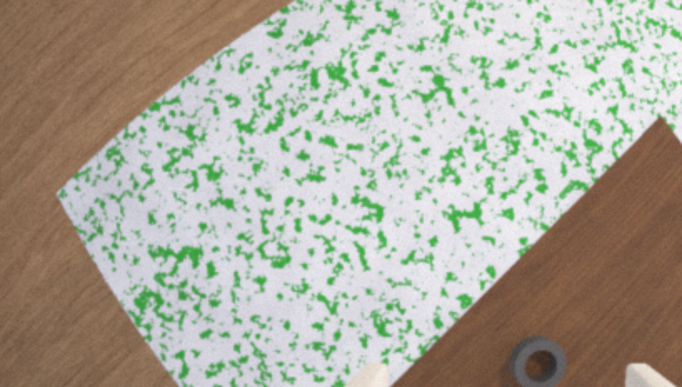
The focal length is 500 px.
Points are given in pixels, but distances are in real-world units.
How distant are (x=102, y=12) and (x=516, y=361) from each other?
1236mm

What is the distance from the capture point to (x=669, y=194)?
422 millimetres

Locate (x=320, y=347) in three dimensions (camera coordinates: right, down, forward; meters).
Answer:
(-0.021, 0.138, 0.440)

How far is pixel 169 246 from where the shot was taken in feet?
1.492

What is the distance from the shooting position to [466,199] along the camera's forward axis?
1.437 ft

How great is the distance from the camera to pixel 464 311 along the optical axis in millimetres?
433

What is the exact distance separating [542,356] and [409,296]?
0.141 metres

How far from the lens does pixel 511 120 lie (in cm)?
43.9

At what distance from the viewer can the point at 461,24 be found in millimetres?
447

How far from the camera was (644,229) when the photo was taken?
0.422 metres

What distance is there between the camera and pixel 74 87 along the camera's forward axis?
1138mm

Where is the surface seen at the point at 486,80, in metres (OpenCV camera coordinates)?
(0.129, -0.107, 0.443)

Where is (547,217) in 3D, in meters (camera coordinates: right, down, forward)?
(0.189, 0.020, 0.432)

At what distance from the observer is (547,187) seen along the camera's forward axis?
0.433 metres
